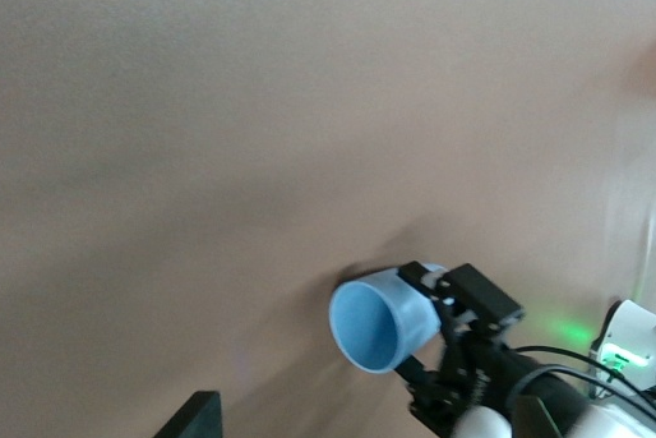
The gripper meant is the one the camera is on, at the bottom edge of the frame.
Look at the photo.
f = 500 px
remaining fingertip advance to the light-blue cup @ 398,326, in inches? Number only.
8.7
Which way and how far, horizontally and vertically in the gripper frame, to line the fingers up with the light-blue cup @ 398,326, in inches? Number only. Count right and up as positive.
0.4, -1.1
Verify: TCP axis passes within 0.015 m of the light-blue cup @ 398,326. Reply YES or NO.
NO
